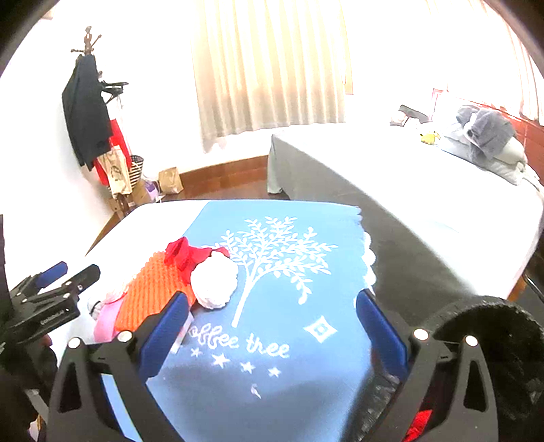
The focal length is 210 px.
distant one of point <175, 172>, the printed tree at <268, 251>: point <175, 172>
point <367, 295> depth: 98 millimeters
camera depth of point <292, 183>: 1343 millimeters
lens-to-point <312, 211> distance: 392 millimeters
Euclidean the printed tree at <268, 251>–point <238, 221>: 108 millimeters
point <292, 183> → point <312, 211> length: 993 millimeters
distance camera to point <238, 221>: 389 millimeters
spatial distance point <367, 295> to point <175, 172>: 2167 millimeters
